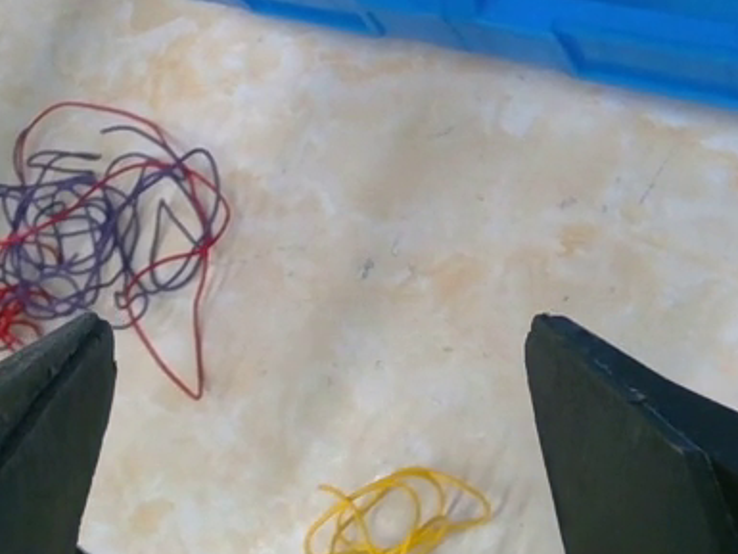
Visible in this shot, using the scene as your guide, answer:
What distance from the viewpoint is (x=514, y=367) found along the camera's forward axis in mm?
310

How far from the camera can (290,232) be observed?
363mm

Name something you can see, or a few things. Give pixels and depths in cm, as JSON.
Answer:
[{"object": "yellow coil", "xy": [397, 553], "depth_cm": 31.1}]

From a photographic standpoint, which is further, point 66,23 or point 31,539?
point 66,23

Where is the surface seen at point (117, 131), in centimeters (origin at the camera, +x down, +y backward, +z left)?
(-7.5, -42.0, 13.0)

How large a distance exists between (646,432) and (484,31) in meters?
0.22

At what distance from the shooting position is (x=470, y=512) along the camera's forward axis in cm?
30.5

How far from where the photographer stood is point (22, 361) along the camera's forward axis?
115 mm

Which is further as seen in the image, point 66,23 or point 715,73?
point 66,23

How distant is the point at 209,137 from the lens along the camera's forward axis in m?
0.39

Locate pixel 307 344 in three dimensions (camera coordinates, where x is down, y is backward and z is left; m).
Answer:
(0.027, -0.347, 0.026)

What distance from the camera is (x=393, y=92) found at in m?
0.36

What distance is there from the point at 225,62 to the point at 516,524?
0.818 ft

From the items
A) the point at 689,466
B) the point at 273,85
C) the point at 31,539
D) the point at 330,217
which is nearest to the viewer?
the point at 689,466

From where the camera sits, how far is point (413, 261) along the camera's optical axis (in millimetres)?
336

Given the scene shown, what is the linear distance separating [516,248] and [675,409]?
0.22 meters

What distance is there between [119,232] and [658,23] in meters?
0.27

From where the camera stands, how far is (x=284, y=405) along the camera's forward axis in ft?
1.13
